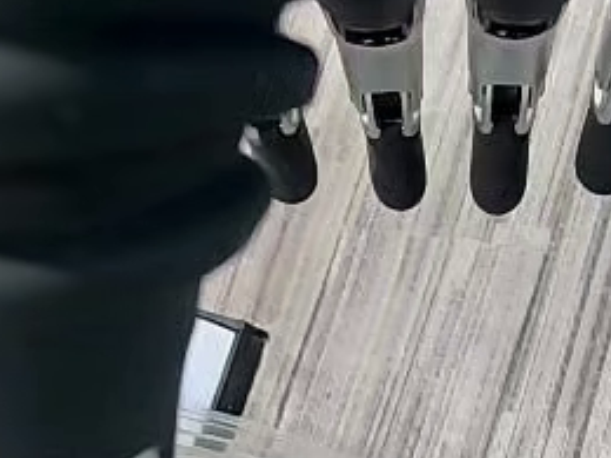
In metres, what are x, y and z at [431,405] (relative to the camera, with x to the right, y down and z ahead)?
(0.128, 0.181, 0.746)

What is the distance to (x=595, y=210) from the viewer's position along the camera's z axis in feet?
2.351

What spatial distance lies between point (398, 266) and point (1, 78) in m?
0.800

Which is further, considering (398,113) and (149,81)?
(398,113)

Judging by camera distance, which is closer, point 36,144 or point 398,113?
point 36,144

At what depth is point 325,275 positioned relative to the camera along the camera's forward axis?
0.911 m

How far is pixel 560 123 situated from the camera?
78.5cm

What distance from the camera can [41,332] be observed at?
65 mm

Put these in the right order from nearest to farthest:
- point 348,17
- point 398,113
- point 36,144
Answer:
point 36,144 < point 348,17 < point 398,113

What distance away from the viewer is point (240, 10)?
0.228 ft

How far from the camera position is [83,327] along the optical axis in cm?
6.6

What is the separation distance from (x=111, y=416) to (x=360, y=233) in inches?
32.88

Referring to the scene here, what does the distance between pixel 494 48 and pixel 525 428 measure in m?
0.594

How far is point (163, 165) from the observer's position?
0.220 feet

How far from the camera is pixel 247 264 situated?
1.007 m

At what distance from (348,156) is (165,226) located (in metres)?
0.901

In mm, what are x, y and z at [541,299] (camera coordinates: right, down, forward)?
(234, 67, 714)

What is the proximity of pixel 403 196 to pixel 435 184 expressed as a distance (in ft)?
2.257

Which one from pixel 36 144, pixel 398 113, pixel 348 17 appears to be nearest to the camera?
pixel 36 144

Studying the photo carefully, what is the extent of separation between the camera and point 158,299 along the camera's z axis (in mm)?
70

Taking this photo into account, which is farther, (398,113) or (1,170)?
(398,113)

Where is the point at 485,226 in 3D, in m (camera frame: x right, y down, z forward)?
(0.193, -0.005, 0.793)

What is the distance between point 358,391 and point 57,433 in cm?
76.6
